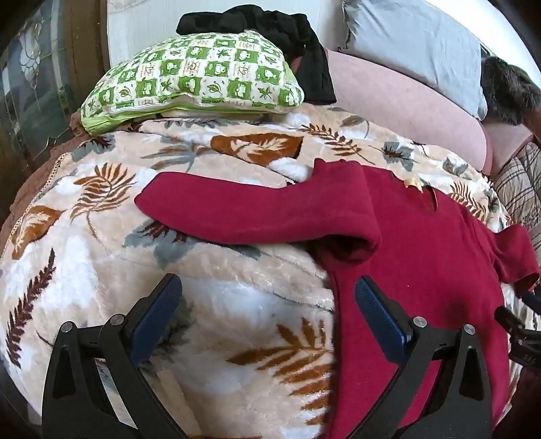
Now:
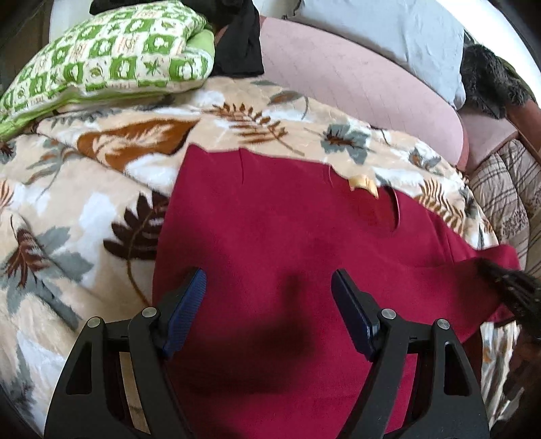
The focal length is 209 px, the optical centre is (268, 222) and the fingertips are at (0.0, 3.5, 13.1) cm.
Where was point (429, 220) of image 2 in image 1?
[458, 211]
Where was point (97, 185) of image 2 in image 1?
[246, 174]
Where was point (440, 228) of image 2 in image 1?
[467, 217]
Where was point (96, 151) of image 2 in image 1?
[236, 150]
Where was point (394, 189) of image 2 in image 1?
[433, 188]
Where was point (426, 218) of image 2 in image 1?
[456, 209]
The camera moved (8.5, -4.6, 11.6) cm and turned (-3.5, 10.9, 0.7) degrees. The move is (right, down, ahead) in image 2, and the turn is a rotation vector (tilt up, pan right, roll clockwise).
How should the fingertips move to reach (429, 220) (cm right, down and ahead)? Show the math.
Match in image 1: (458, 211)
Lens distortion: too large to triangulate
Depth ≈ 23.3 cm
Right of the camera ≈ 23.0 cm
Down from the camera ≈ -0.2 cm
From the fingertips = (right, down, depth) - fingertips = (23.0, -0.2, 23.3) - (0.0, 3.5, 13.1) = (23.0, -3.7, 10.2) cm
Between the fingers? no
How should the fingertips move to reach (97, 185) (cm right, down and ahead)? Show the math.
Match in image 1: (246, 174)
Lens distortion: too large to triangulate
Depth ≈ 15.2 cm
Right of the camera ≈ -16.7 cm
Down from the camera ≈ -3.6 cm
From the fingertips = (right, down, depth) - fingertips = (-16.7, -3.6, 15.2) - (0.0, 3.5, 13.1) = (-16.7, -7.1, 2.1) cm
Between the fingers? no
